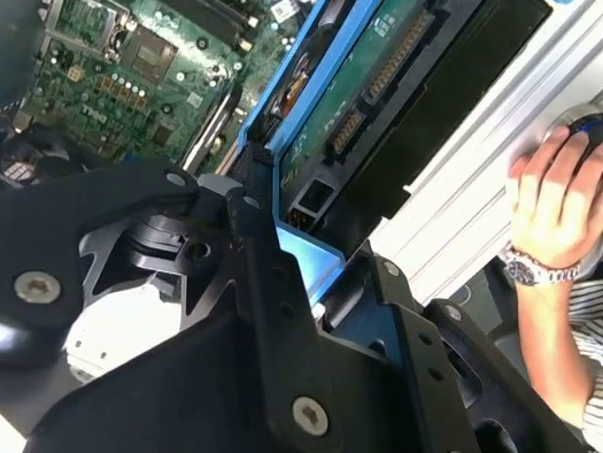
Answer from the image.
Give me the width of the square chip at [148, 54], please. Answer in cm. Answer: My estimate is 4.3 cm.
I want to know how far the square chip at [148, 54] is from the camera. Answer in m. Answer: Estimated at 0.429 m.
